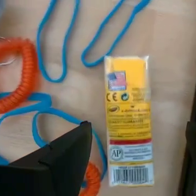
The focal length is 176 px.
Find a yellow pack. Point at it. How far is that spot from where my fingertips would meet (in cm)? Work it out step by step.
Where the fingertips would meet: at (138, 128), depth: about 10.9 cm
Yellow pack: at (127, 117), depth: about 12.4 cm
Forward = object depth - fingertip depth = 12.4 - 10.9 = 1.5 cm
Right of the fingertips: about -0.7 cm
Down from the fingertips: about -0.5 cm
Straight-line distance = sqrt(forward^2 + right^2 + down^2) = sqrt(1.5^2 + (-0.7)^2 + (-0.5)^2) = 1.7 cm
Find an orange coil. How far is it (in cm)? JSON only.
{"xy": [3, 73], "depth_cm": 13.2}
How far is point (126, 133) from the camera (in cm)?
12.4
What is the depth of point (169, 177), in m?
0.146
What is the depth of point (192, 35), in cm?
14.6
